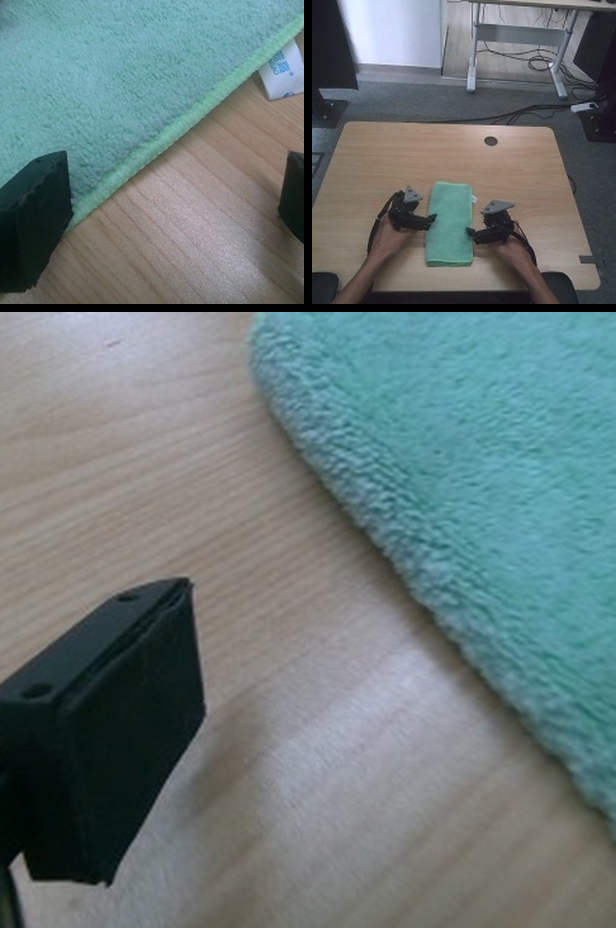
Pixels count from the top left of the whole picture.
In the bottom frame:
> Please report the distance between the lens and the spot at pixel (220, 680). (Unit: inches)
That's 5 inches.
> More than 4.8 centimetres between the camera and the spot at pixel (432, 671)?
Yes.
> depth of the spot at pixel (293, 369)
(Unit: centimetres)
14 centimetres from the camera.
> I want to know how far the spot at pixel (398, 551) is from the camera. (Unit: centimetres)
That's 12 centimetres.
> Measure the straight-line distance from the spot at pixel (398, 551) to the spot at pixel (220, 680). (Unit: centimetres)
Best guess: 4 centimetres.
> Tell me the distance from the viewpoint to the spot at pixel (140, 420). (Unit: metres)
0.16 metres, roughly.
